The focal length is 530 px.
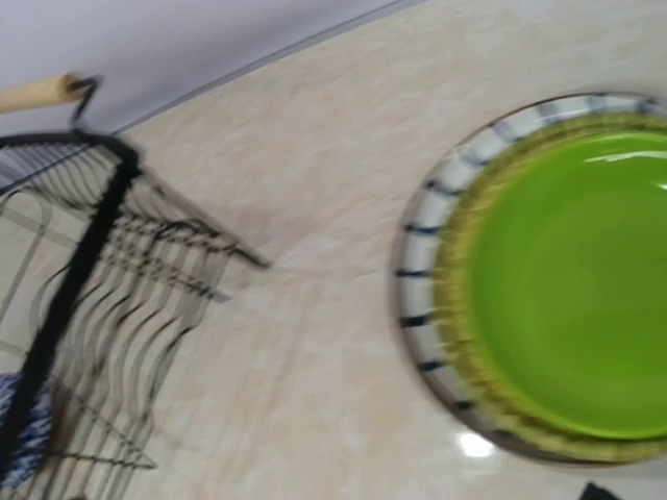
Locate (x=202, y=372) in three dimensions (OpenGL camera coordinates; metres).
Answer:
(-0.097, -0.094, -0.400)

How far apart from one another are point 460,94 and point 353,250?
14.1 centimetres

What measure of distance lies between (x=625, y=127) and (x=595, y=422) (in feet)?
0.501

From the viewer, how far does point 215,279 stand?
1.437 ft

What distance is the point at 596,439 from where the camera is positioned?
202mm

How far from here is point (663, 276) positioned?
220mm

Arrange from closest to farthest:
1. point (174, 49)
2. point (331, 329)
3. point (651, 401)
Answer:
point (651, 401), point (331, 329), point (174, 49)

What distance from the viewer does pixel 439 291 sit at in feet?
0.903

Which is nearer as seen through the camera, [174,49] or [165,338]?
[165,338]

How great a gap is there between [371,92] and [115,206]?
241 mm

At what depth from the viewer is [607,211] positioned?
0.821 ft

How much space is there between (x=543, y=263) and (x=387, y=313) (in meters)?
0.111

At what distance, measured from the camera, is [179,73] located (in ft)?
2.017

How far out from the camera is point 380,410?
1.011 feet

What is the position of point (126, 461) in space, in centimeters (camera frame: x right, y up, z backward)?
(-16.5, -17.3, -40.3)

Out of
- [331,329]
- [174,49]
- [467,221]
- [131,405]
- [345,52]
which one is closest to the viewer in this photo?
[467,221]

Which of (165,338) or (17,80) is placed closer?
(165,338)

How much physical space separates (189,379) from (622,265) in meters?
0.317

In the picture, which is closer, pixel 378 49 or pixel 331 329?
pixel 331 329

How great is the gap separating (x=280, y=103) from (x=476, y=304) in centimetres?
31.5

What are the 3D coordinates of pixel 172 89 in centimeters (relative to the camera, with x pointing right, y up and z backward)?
(-19.7, 20.4, -64.1)

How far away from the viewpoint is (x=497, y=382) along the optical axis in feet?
0.759

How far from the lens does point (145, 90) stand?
645 mm
